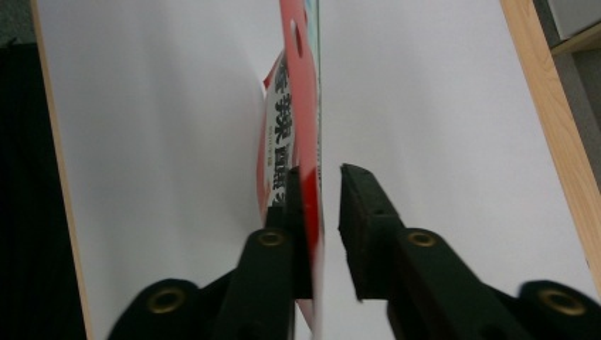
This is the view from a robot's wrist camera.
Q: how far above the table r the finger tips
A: 0.168 meters
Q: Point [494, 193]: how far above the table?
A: 0.000 meters
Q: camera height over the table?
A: 0.275 meters
